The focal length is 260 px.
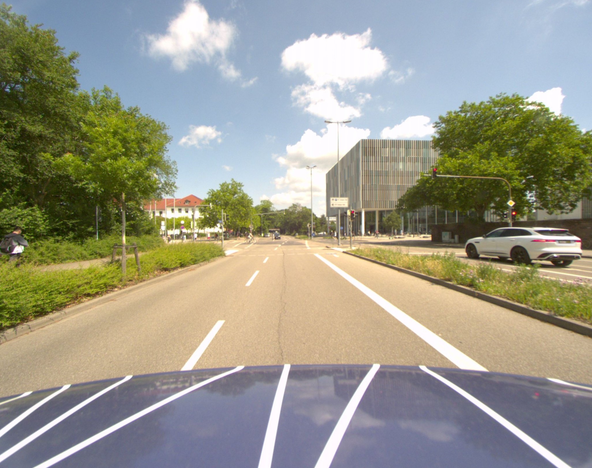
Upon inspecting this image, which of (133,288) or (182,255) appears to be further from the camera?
(182,255)

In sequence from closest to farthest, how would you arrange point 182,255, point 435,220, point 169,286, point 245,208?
1. point 169,286
2. point 182,255
3. point 245,208
4. point 435,220

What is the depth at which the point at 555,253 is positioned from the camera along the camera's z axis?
1054 centimetres

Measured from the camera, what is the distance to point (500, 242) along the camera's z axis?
1253cm

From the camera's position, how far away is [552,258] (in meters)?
10.5

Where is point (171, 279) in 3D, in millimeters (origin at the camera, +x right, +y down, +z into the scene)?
(-4557, 1665, 9475)

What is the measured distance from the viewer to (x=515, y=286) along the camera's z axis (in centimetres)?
678

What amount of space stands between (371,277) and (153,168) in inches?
319

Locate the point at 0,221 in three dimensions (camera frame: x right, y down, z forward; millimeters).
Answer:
(-11496, -485, 9844)

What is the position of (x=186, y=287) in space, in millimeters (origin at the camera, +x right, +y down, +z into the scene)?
(-3483, 1687, 8240)

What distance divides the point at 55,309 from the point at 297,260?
36.8 feet

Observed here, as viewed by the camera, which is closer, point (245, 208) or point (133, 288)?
point (133, 288)

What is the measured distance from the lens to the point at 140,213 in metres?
19.6

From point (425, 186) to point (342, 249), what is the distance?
14.3 meters

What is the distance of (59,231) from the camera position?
14.5 m

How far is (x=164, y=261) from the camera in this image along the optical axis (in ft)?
33.3

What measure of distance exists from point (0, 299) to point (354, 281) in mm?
7843

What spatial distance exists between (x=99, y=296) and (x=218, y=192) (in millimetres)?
48430

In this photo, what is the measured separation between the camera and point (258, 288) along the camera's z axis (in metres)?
7.79

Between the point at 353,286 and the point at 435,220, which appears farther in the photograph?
the point at 435,220

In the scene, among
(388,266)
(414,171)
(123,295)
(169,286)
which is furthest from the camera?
(414,171)

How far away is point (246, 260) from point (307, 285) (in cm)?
850

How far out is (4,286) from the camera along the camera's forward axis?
4.44 m
